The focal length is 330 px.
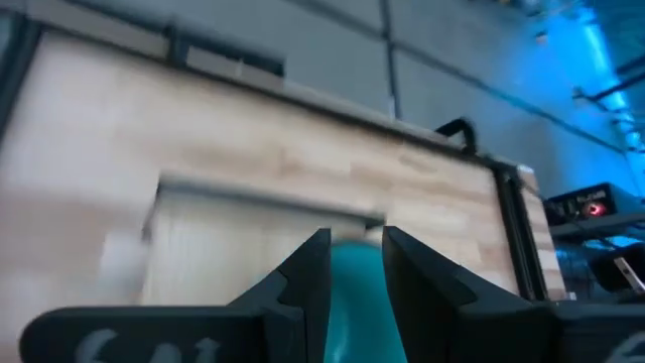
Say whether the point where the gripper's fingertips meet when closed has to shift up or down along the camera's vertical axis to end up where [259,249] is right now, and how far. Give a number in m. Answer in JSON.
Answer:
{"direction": "down", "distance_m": 0.036}

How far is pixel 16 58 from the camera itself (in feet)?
1.129

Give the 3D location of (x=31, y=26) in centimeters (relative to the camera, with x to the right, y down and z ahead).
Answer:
(-32.6, -17.5, 35.9)

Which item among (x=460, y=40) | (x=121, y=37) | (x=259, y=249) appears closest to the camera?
(x=259, y=249)

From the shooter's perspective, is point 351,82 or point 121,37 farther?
point 351,82

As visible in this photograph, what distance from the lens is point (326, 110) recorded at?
554mm

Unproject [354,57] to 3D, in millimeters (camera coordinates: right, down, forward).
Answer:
(174, -777, 1997)

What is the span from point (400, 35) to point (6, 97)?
2.405 meters

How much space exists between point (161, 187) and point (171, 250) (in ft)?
0.160

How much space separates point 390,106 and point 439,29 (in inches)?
45.36

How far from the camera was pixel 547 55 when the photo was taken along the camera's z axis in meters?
3.806

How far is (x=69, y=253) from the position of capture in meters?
0.324

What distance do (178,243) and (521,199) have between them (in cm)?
80.2

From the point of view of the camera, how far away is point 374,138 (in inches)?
24.01

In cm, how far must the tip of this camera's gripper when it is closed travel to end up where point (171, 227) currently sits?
18.6

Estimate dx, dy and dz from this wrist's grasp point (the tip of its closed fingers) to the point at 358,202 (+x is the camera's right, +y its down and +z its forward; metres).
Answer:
(0.043, 0.009, 0.432)

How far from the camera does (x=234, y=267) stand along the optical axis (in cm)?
26.1

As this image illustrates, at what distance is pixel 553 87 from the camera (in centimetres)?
358.6

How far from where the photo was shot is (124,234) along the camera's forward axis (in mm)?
354

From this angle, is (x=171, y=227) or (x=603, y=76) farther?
(x=603, y=76)

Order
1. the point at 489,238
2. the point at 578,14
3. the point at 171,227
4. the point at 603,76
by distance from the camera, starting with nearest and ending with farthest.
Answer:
the point at 171,227
the point at 489,238
the point at 603,76
the point at 578,14

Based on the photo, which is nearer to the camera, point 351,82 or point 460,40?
point 351,82

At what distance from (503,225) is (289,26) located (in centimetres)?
154.9

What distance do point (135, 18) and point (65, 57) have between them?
113 millimetres

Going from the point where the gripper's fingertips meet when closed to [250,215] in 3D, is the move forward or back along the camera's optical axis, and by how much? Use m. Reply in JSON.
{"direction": "forward", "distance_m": 0.171}

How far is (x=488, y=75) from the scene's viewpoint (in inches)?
112.85

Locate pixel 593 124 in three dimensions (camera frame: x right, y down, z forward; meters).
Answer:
(3.218, -0.727, 3.889)
